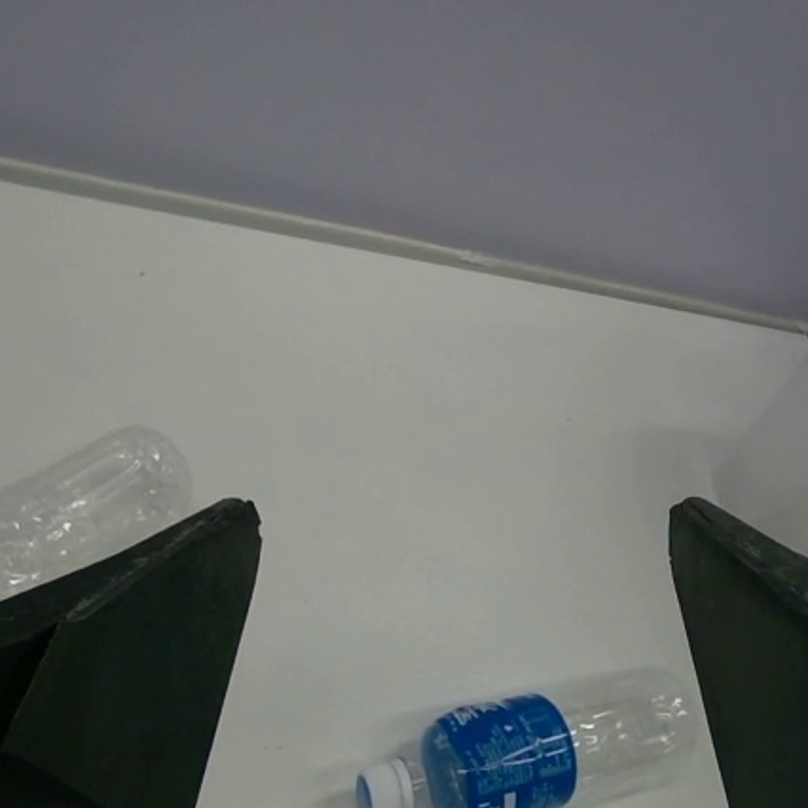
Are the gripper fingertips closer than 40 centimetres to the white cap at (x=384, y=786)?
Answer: yes
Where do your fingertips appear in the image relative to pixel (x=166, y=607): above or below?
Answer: The fingertips appear above pixel (x=166, y=607) in the image.
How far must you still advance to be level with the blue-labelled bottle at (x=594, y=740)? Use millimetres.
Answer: 61 millimetres from the fingertips.
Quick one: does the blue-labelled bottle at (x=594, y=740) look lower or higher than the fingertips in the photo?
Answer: In the photo, the blue-labelled bottle at (x=594, y=740) appears lower than the fingertips.
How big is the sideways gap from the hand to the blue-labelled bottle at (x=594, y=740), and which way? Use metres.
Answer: It's 0.071 metres right.
